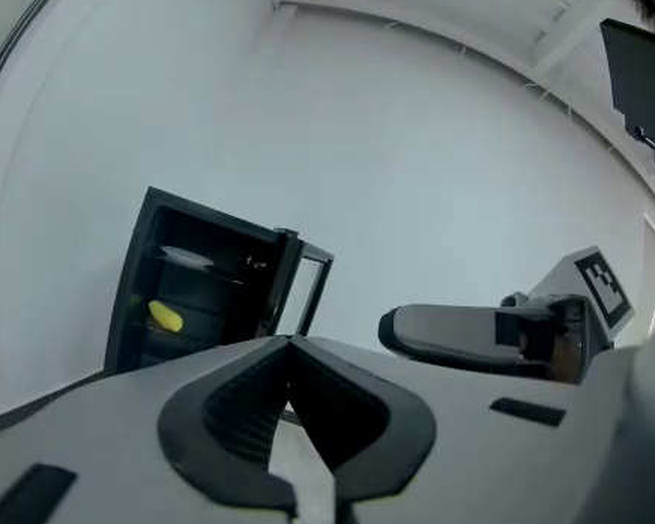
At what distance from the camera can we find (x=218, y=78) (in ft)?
2.96

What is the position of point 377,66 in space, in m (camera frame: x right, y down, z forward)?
(0.388, -1.259, 1.172)

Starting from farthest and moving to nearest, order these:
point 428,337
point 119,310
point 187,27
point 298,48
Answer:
point 298,48 → point 187,27 → point 119,310 → point 428,337

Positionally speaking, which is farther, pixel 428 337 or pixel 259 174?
pixel 259 174

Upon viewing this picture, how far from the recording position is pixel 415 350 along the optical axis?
5.24 inches

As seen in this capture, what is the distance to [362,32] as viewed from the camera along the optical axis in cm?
114.6

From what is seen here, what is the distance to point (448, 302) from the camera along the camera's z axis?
1.31 meters

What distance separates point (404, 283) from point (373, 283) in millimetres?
181

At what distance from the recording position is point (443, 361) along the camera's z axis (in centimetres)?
12.8

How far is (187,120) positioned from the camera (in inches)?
32.73

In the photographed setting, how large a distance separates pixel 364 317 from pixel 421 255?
465 millimetres

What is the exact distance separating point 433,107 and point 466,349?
5.315ft

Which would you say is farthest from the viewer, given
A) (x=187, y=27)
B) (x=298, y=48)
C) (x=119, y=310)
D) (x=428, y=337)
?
(x=298, y=48)

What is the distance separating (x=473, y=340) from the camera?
0.402 ft

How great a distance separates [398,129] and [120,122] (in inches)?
55.44

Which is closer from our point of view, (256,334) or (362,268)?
(256,334)

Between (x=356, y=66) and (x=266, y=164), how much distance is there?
0.91 meters

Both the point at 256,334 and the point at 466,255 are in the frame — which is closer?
the point at 256,334

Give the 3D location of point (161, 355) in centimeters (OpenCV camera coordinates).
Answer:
(-62.8, 39.5, 73.4)

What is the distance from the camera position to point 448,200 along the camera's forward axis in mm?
1265

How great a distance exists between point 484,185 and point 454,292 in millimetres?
686

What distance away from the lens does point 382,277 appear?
4.150ft

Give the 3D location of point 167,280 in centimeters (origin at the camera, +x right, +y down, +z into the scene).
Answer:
(-58.2, 8.6, 71.6)
